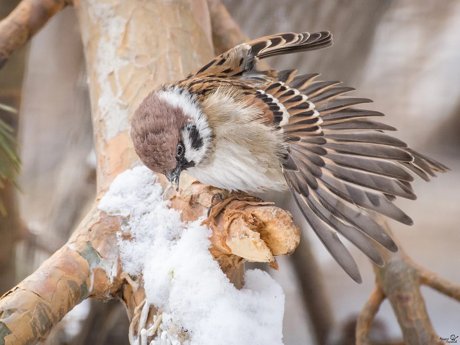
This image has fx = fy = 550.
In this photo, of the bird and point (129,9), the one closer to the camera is the bird.
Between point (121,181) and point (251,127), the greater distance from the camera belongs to point (121,181).
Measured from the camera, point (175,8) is 30.6 centimeters away.
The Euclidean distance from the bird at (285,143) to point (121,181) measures 8.5 centimeters.
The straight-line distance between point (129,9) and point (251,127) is 12.3 centimeters.
